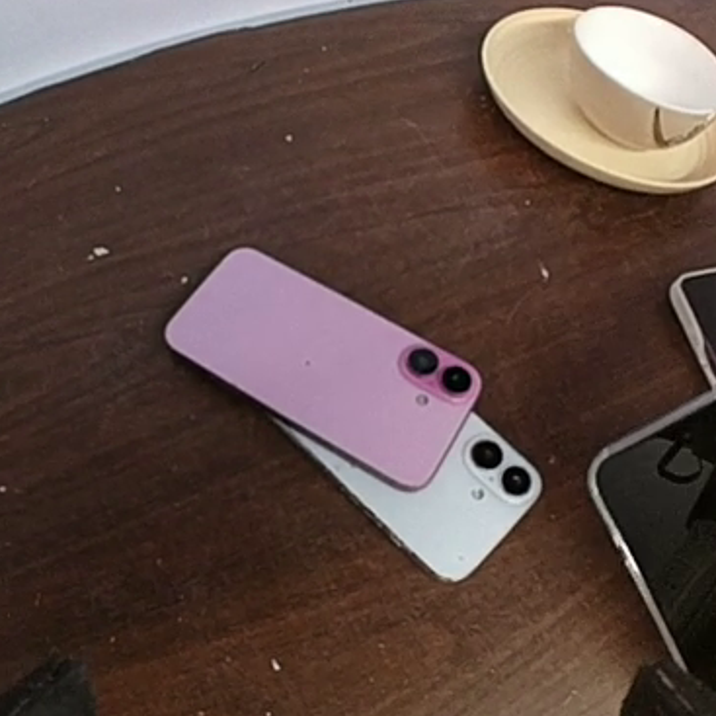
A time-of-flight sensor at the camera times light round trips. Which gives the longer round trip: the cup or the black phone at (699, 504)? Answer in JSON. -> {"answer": "the cup"}
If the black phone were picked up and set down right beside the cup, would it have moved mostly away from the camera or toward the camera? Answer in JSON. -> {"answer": "away from the camera"}
